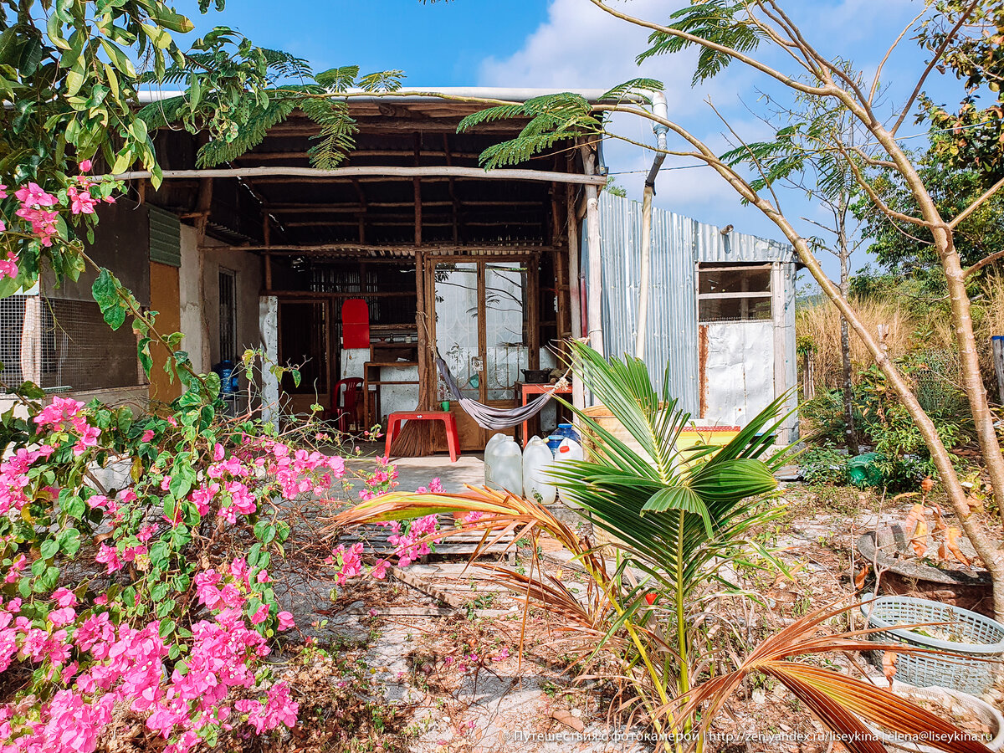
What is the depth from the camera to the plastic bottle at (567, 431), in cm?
441.0
